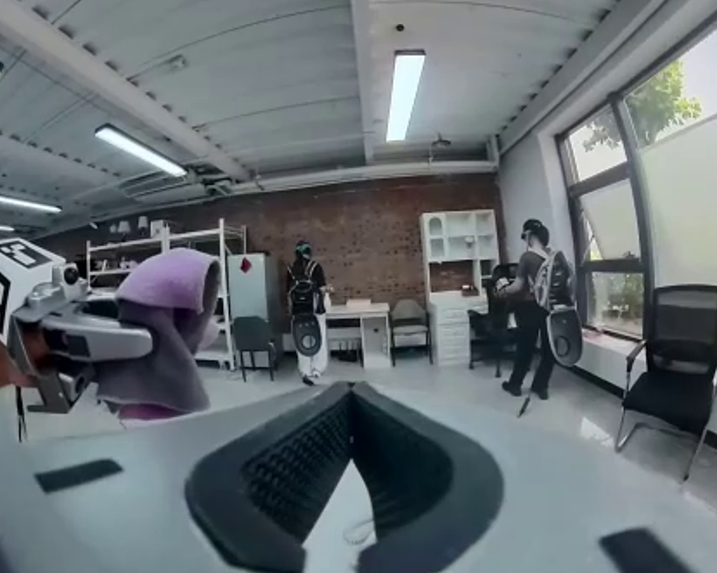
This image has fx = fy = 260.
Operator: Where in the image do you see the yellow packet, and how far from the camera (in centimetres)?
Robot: I'd need a view that shows the yellow packet, and this one doesn't.
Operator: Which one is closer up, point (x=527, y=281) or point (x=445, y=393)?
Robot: Point (x=527, y=281)
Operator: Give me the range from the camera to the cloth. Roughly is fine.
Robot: About 19 cm
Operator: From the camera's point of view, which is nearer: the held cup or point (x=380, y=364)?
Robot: I can't find the held cup in this picture.
